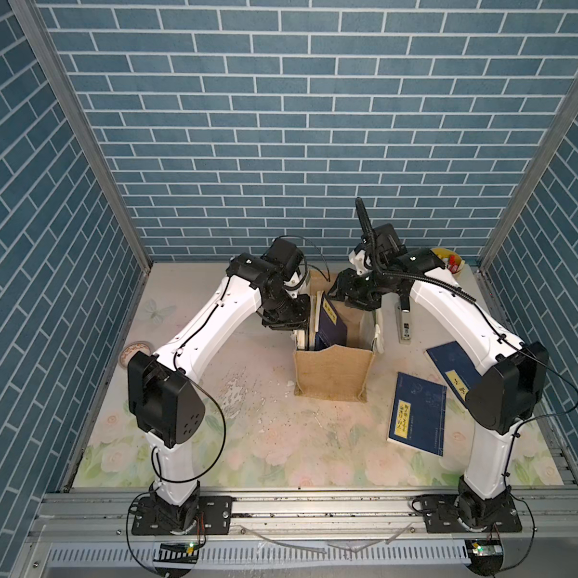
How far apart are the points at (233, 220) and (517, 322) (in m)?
0.95
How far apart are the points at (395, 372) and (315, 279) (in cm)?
34.1
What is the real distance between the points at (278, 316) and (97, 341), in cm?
59.6
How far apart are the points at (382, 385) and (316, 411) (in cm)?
19.1
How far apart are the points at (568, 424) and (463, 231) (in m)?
0.62
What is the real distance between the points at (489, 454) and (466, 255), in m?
0.82
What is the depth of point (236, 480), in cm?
80.0
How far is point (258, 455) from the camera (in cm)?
83.6
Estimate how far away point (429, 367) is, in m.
0.99
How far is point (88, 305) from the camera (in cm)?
93.8
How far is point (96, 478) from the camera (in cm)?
80.6
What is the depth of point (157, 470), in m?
0.59
